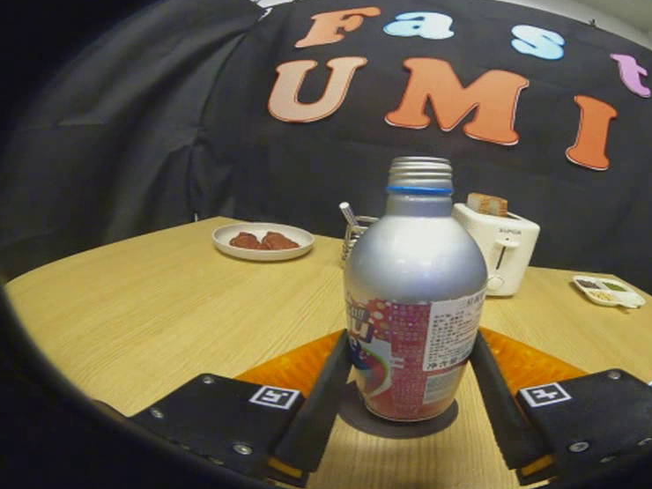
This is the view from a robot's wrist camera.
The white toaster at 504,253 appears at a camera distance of 0.414 m.
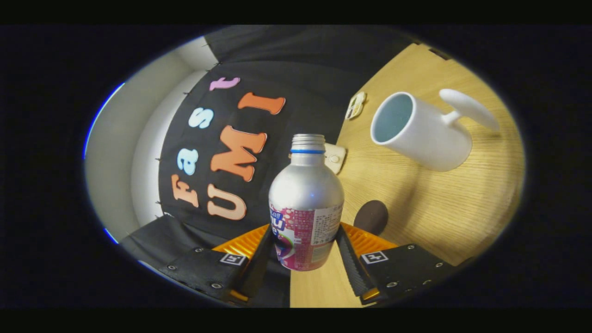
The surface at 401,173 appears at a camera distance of 0.196 m.
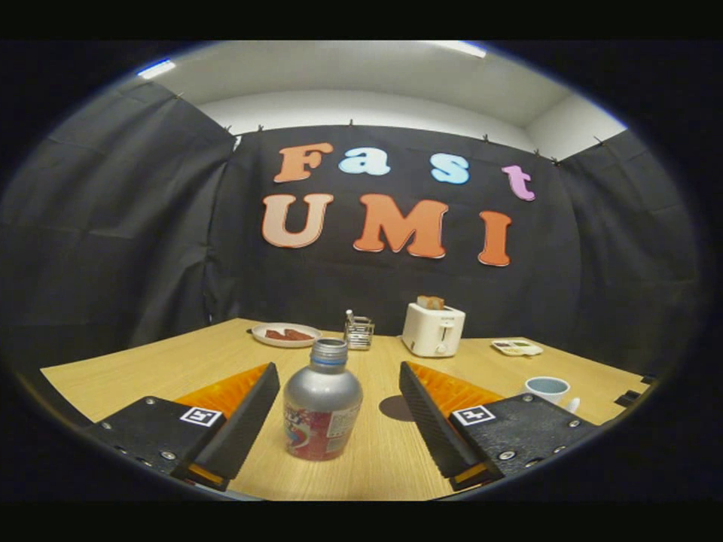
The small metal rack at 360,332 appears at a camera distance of 0.732 m.
